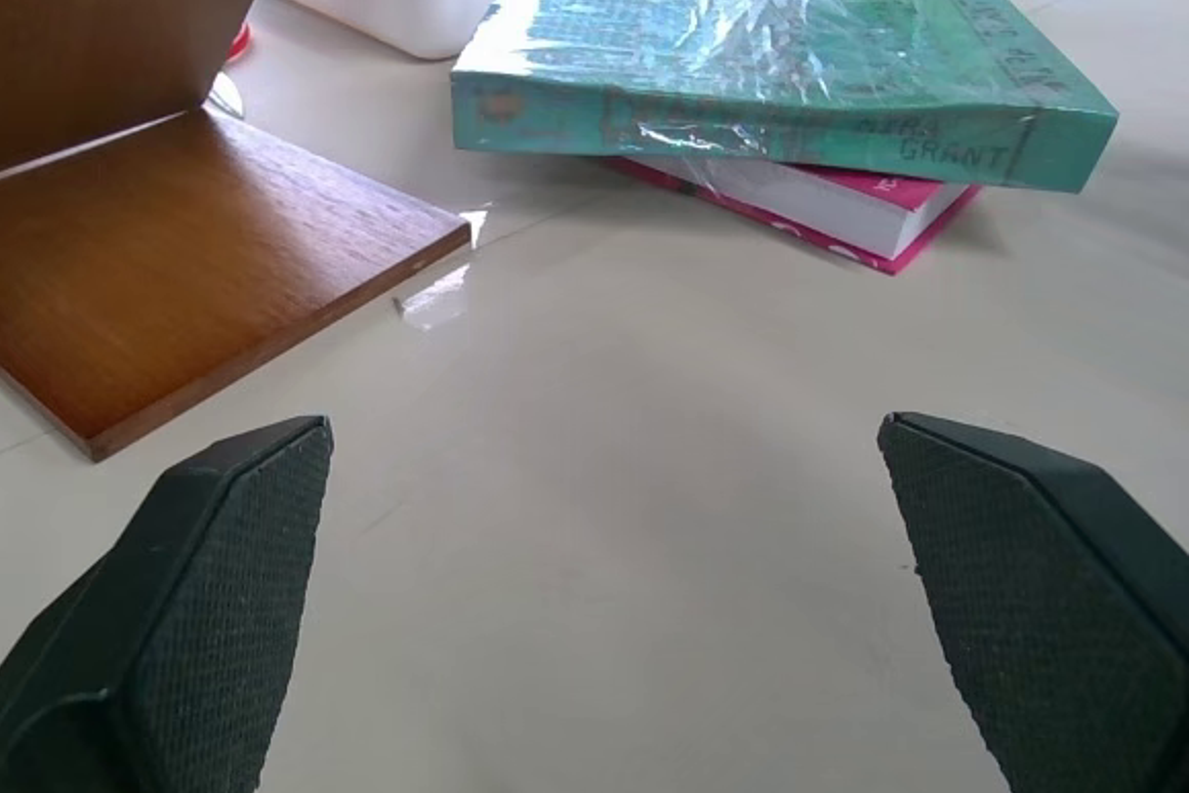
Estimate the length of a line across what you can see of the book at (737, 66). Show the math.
Physical size ≈ 23.0 cm
Endpoints: (468, 48), (1102, 92)
Size in the image = √((1102 - 468)² + (92 - 48)²) = 636 px
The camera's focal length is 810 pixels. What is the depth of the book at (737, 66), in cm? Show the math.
Distance = focal length · physical size / size in the image = 810 · 23.0 / 636 = 29.3 cm
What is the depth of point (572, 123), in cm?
30.1
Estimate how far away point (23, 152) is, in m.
0.30
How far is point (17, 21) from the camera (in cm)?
24.7
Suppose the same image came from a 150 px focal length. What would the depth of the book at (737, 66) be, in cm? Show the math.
Distance = focal length · physical size / size in the image = 150 · 23.0 / 636 = 5.4 cm
